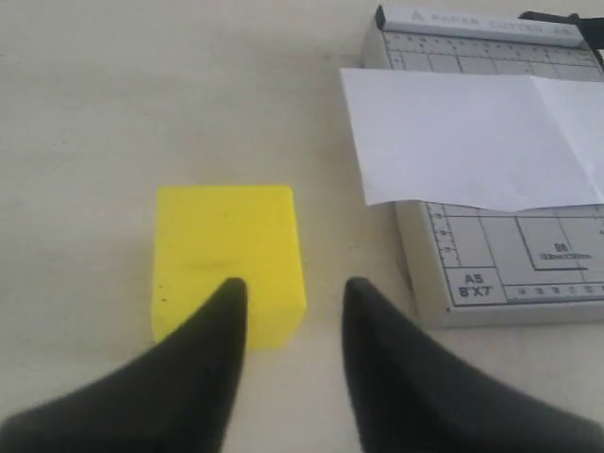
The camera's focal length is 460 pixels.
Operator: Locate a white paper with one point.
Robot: 472,142
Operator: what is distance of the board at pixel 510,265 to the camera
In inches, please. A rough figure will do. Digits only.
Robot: 10
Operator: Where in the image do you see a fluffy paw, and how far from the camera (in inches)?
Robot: Not found
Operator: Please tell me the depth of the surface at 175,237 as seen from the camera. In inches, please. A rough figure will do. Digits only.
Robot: 8
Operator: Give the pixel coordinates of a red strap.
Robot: Not in view
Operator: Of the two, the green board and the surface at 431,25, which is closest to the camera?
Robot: Not in frame
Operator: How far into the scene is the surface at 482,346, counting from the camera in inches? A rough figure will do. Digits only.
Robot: 10
